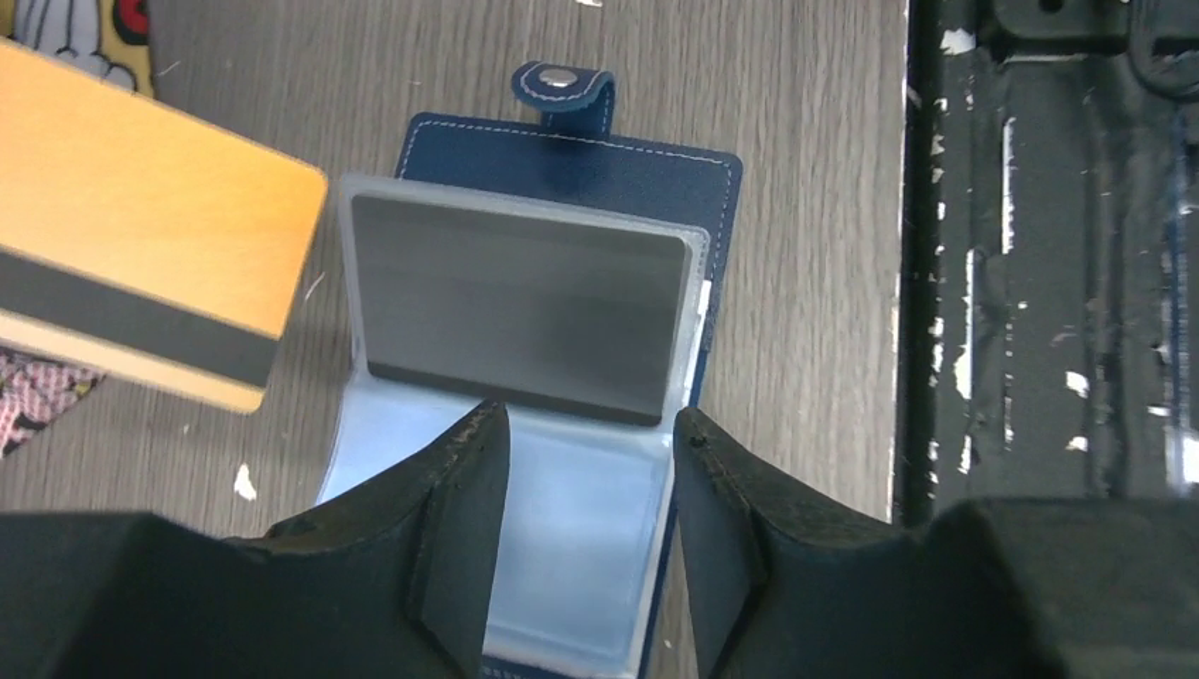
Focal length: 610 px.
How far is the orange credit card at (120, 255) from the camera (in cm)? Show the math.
Physical size ≈ 4.9 cm
Endpoints: (86, 366), (166, 108)
Size in pixels = √((166 - 86)² + (366 - 108)²) = 270 px
Distance from the camera = focal length · physical size / size in pixels = 610 · 4.9 / 270 = 11.1 cm
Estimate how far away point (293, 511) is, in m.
0.185
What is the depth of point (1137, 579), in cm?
3.1
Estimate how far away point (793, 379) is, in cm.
17.4
